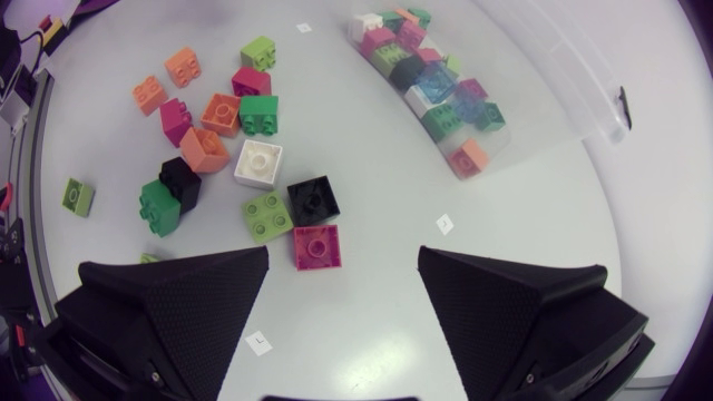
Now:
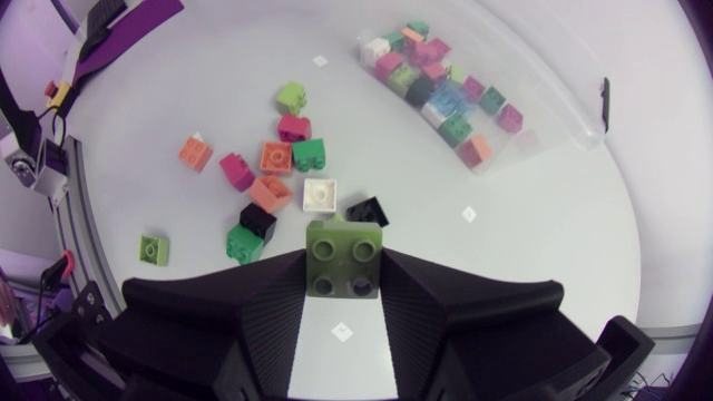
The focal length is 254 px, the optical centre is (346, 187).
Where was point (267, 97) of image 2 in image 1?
[236, 51]
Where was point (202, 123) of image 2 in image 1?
[162, 69]
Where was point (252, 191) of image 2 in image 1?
[183, 143]
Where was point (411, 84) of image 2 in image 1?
[398, 62]
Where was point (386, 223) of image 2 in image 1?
[336, 211]
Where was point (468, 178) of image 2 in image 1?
[448, 181]
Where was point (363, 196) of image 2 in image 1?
[313, 174]
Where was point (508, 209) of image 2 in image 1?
[491, 228]
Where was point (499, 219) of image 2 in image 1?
[479, 238]
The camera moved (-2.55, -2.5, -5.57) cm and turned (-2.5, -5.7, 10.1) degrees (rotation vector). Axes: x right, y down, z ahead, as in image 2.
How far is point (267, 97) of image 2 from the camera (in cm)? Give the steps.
Match in image 1: (236, 51)
Lens distortion: too large to triangulate
Estimated depth ≈ 30.0 cm
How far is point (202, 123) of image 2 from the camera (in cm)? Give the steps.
Match in image 1: (162, 69)
Lens distortion: too large to triangulate
Estimated depth ≈ 28.5 cm
